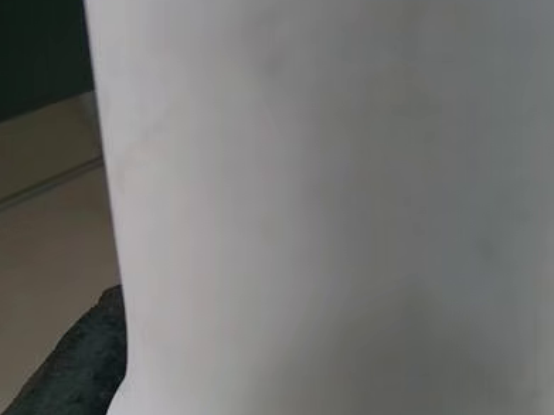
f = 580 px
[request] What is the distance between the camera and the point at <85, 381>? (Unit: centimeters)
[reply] 6.5 cm
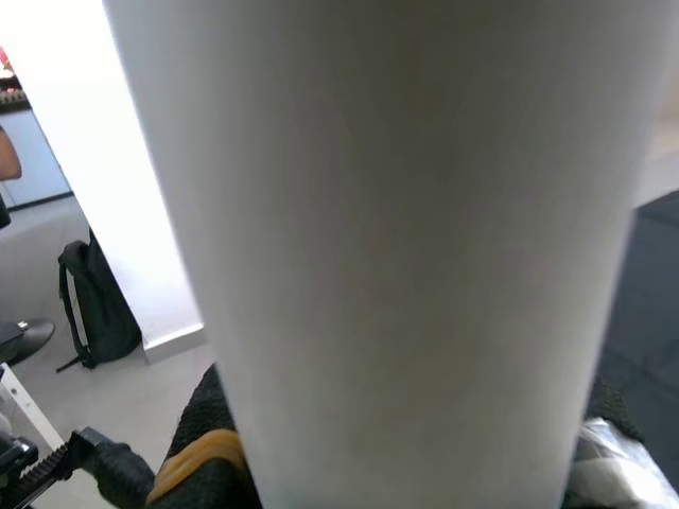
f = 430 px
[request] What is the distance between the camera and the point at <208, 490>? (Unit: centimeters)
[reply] 6.3 cm
